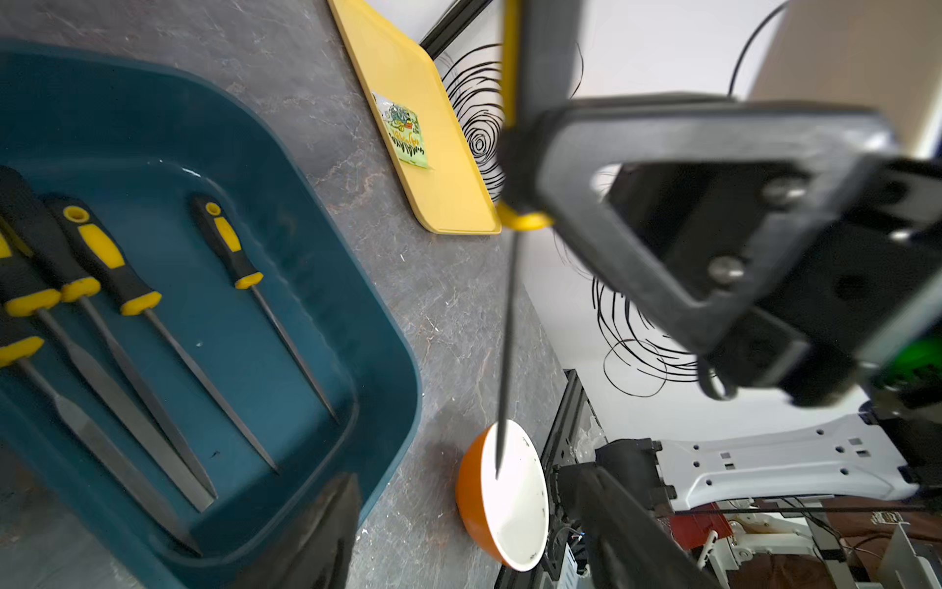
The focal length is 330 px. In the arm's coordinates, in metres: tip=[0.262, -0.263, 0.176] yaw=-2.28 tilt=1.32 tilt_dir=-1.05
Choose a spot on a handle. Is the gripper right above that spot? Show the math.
Handle: at (211, 219)
Where the gripper would land: (223, 530)
Error right in the picture ~ -0.078 m
Error up in the picture ~ 0.153 m
Picture right, in the arm's axes = (cos(yaw), sin(yaw)) = (cos(-2.28), sin(-2.28)) = (-0.651, -0.759)
Picture up, in the arm's axes = (-sin(yaw), cos(yaw)) = (0.759, -0.651)
Move = error right * picture right + error up * picture up = -0.078 * (-0.651, -0.759) + 0.153 * (0.759, -0.651) = (0.167, -0.040) m
Goal = tip + move = (0.262, -0.263) + (0.167, -0.040) = (0.429, -0.303) m
Length of the move = sqrt(0.167**2 + (-0.040)**2) = 0.172 m
Lined up (within 0.02 m)? 0.172 >= 0.02, so no
